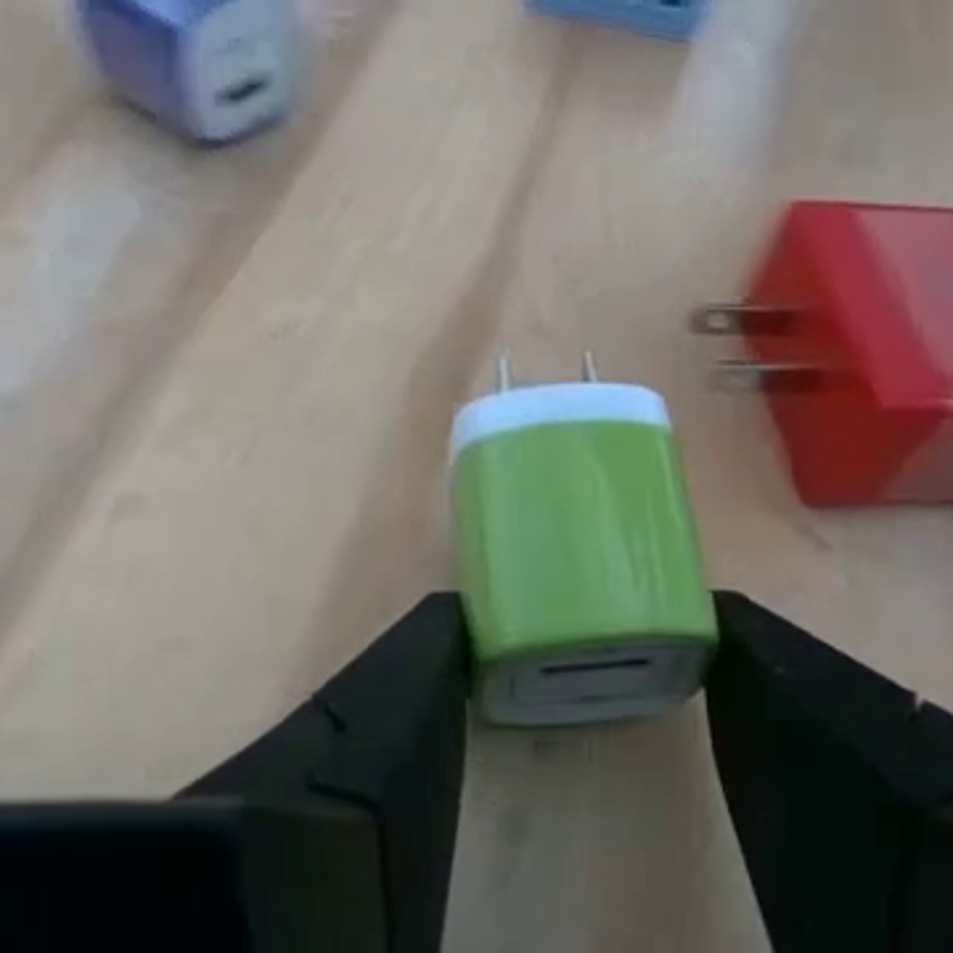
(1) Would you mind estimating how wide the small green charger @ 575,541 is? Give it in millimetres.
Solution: 27 mm
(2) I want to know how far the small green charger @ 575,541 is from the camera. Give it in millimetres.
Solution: 93 mm
